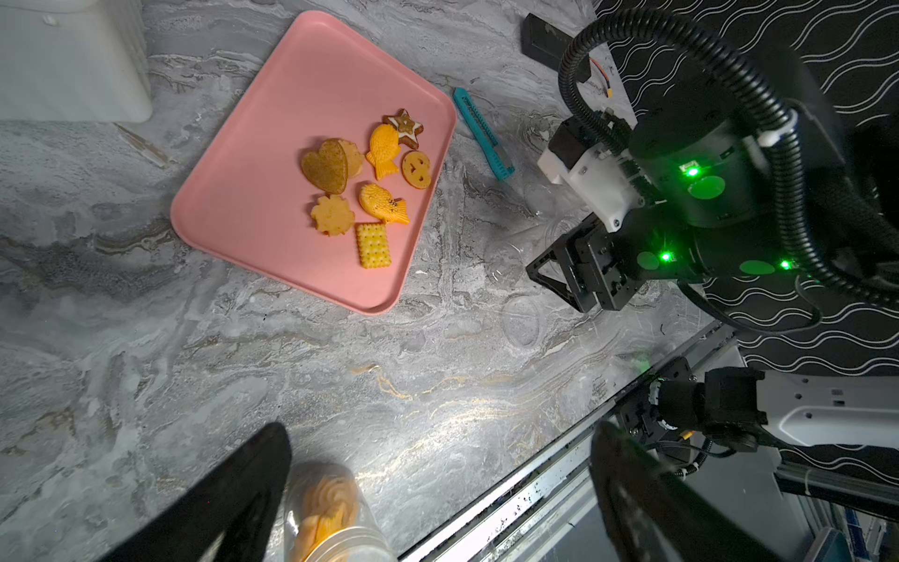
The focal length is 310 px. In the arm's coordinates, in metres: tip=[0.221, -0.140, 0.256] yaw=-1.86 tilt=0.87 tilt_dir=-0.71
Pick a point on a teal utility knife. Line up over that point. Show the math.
Teal utility knife: at (481, 132)
Spot straight below the gripper: (332, 394)
Gap right in the image ~ 0.170 m
Gap up in the image ~ 0.329 m
Image right, in the arm's axes = (cos(yaw), sin(yaw)) = (cos(-1.86), sin(-1.86)) = (-0.285, -0.958)
Image up, in the arm's axes = (-sin(yaw), cos(yaw)) = (0.958, -0.285)
Move = gap right * image right + gap up * image up = 0.170 * (-0.285, -0.958) + 0.329 * (0.958, -0.285) = (0.267, -0.257) m
Target = tip + move = (0.221, -0.140) + (0.267, -0.257) = (0.488, -0.397) m
Length of the move = sqrt(0.267**2 + (-0.257)**2) = 0.371 m
Lined up already (within 0.02 m)? 0.371 >= 0.02, so no
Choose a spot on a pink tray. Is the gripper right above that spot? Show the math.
Pink tray: at (293, 121)
Spot straight below the gripper: (332, 394)
Gap right in the image ~ -0.069 m
Gap up in the image ~ 0.268 m
Image right, in the arm's axes = (cos(yaw), sin(yaw)) = (cos(-1.86), sin(-1.86)) = (-0.285, -0.958)
Image up, in the arm's axes = (-sin(yaw), cos(yaw)) = (0.958, -0.285)
Move = gap right * image right + gap up * image up = -0.069 * (-0.285, -0.958) + 0.268 * (0.958, -0.285) = (0.276, -0.010) m
Target = tip + move = (0.221, -0.140) + (0.276, -0.010) = (0.497, -0.150) m
Length of the move = sqrt(0.276**2 + (-0.010)**2) = 0.276 m
Lined up (within 0.02 m)? 0.276 >= 0.02, so no
